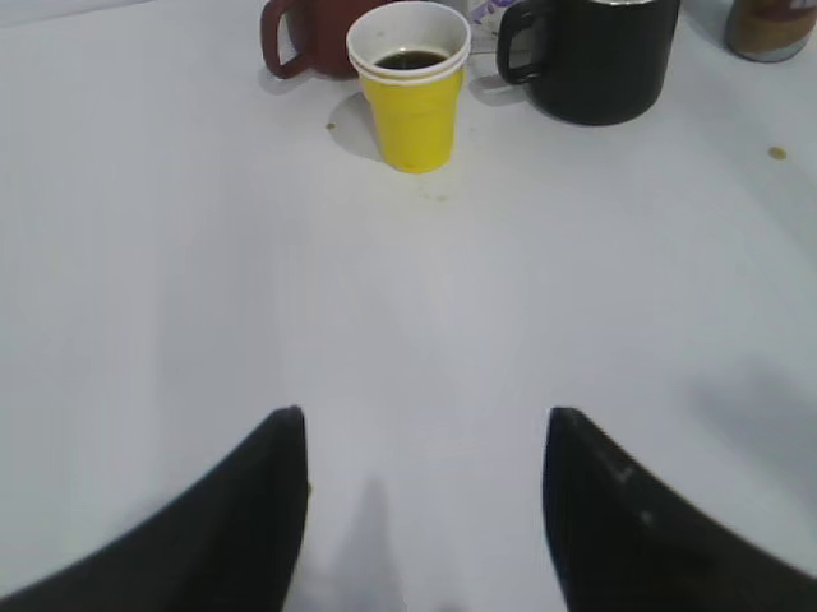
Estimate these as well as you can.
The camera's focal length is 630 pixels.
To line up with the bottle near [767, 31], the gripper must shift right.
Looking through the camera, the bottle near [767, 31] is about forty-three centimetres away.
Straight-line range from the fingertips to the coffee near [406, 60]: thirty-two centimetres.
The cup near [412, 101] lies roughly twenty-seven centimetres from the fingertips.
